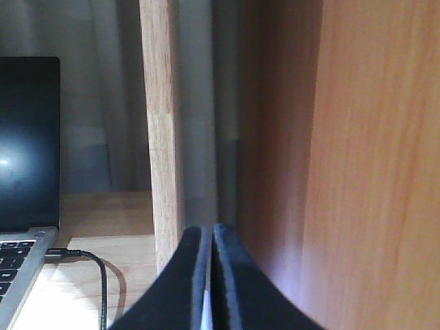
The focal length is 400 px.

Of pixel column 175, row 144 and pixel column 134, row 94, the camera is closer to pixel column 175, row 144.
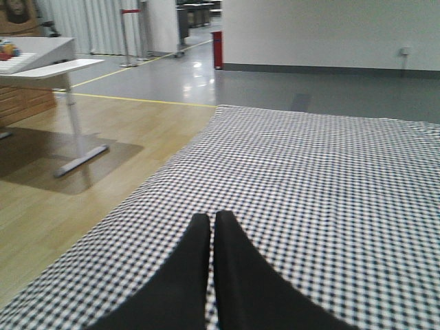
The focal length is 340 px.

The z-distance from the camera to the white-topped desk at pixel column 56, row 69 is 82.4 inches.
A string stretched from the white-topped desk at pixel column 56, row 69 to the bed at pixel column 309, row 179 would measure 68.0 inches.
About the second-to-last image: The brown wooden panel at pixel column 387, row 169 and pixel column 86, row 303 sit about 11.8 inches from each other.
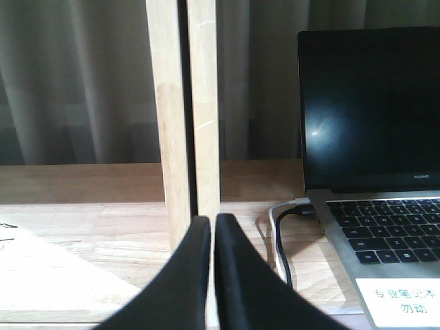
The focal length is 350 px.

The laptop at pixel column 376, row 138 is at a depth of 18.6 inches.
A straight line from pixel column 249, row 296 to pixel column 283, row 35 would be 22.2 inches long.
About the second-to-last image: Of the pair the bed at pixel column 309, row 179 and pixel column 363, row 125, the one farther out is pixel column 363, row 125.
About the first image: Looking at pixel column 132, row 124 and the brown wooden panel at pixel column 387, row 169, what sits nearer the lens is the brown wooden panel at pixel column 387, row 169.
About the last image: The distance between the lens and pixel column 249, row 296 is 2.9 inches.
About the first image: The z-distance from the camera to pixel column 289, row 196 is 18.3 inches.
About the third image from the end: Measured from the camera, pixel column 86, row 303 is 15.4 inches away.
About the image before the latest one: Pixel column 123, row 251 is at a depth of 31.1 inches.
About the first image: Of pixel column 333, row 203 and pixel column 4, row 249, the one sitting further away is pixel column 4, row 249.
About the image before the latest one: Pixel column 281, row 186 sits 39.7 inches from the camera.
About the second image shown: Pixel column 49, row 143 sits 111.5 inches from the camera.
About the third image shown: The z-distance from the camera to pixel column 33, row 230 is 16.7 inches.
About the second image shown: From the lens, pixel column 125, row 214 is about 37.2 inches away.
